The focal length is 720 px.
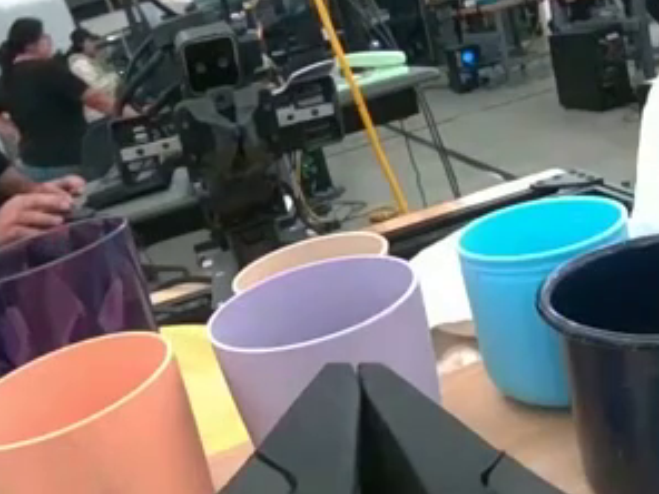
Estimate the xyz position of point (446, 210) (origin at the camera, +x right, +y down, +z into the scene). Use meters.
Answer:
(0.138, -0.043, 0.880)

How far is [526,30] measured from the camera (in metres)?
5.721

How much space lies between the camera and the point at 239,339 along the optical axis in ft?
0.882

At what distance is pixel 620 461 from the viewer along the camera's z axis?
28.7cm

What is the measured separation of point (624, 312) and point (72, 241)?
0.865 ft

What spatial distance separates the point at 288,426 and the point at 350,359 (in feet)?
0.479

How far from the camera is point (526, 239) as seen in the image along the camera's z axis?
40.8cm

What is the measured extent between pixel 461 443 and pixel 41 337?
0.265m

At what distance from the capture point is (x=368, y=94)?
1202mm

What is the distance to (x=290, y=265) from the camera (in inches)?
15.99

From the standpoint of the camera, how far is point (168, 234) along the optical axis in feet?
3.934

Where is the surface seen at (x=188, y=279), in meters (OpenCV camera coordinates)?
(-0.184, 0.042, 0.929)

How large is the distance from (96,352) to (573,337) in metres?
0.180

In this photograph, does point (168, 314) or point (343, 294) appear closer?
point (343, 294)

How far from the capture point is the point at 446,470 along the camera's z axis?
0.237 feet

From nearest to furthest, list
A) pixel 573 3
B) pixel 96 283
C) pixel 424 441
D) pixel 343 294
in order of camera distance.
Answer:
pixel 424 441, pixel 343 294, pixel 96 283, pixel 573 3

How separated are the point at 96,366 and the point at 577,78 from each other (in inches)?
227.41

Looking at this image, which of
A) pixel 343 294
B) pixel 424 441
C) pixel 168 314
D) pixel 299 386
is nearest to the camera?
pixel 424 441

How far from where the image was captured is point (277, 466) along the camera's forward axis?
7.2cm

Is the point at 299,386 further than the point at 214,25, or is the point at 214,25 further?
the point at 214,25

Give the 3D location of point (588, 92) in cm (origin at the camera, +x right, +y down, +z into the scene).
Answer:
(192.8, -115.2, 553.4)

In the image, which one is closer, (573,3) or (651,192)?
(651,192)

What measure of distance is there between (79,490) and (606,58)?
18.800 ft
